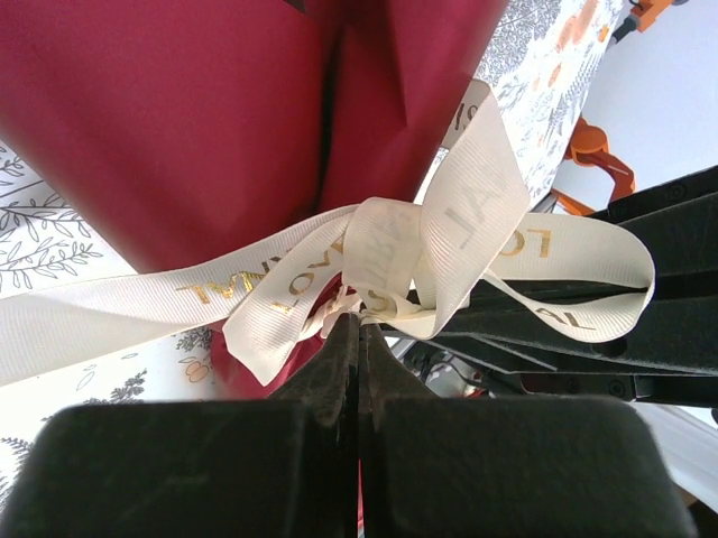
**how far away is the paper at pixel <213, 112> from the camera in this shot
[mm] Tell me briefly.**
108 mm.

**how far away is the ribbon at pixel <393, 252> from the camera in this shot
[mm] Tell me briefly.**
137 mm.

**how far away is point <458, 182> from the camera in this shot
[mm] Tell me briefly.**
126 mm.

**how far away is point <557, 148> from the camera in this shot
[mm] Tell me briefly.**
559 mm.

